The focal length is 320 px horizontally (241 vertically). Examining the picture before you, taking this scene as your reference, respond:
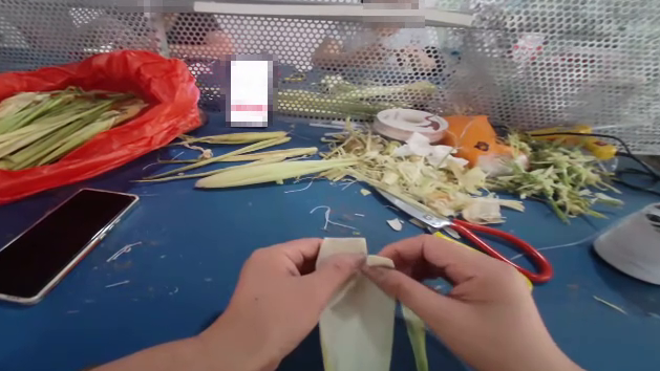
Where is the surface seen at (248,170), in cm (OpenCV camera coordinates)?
(-11.1, -2.8, 42.3)

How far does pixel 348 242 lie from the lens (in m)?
0.251

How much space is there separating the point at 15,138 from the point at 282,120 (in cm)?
41.9

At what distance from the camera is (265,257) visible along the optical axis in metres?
0.225

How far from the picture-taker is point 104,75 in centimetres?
45.9

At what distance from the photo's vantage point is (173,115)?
0.375 meters

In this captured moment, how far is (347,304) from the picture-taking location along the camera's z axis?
0.789 feet

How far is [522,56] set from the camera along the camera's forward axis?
53.5 cm

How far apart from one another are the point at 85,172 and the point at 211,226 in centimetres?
15.3

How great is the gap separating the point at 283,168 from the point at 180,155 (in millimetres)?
171

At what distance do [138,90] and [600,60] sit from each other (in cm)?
70.8

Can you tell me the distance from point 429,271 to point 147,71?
471 mm

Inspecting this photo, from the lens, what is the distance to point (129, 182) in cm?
39.0

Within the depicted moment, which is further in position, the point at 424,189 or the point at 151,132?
the point at 424,189

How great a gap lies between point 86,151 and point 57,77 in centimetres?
23.5

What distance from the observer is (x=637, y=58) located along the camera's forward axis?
541mm

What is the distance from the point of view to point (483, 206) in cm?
43.0

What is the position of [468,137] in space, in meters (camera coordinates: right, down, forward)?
(0.198, -0.095, 0.510)

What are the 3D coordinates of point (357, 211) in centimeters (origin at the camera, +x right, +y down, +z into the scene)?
(3.1, 4.1, 41.1)
